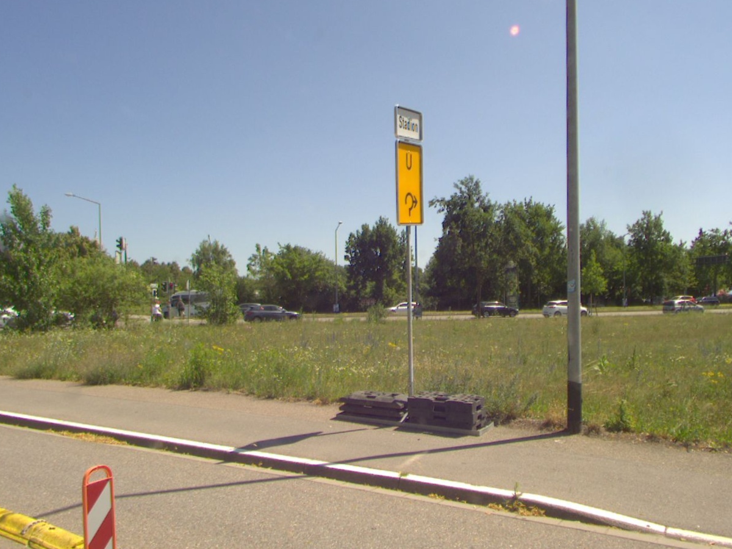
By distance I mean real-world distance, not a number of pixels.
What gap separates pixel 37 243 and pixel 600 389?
76.1 ft

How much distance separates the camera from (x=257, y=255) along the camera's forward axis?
71253mm

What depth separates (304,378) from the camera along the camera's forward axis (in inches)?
359

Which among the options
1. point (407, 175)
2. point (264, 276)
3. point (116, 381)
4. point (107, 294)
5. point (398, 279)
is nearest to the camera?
point (407, 175)

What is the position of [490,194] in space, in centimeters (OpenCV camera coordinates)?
(969, -600, 4703)

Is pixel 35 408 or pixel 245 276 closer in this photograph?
pixel 35 408

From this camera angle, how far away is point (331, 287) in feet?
243

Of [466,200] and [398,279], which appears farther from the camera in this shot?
[398,279]

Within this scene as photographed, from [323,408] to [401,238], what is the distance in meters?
64.5

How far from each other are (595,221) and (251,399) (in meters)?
77.2

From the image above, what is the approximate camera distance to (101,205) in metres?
51.5

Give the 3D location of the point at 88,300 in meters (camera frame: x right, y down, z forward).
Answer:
(-12.19, 1.10, 26.49)

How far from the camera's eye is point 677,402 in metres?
7.35

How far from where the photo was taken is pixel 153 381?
10.3 m

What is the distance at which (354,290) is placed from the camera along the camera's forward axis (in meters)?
72.6

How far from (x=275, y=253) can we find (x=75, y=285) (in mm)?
43624

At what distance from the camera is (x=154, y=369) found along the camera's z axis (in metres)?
10.7

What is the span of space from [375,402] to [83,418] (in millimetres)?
3829

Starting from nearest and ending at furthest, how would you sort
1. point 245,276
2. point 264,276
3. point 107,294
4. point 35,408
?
point 35,408 → point 107,294 → point 264,276 → point 245,276

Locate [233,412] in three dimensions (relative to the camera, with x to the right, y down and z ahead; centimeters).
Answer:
(-175, 176, 790)

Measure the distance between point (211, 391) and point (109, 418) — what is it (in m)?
1.97

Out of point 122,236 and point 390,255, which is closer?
point 122,236

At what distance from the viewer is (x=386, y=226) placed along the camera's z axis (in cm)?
7021
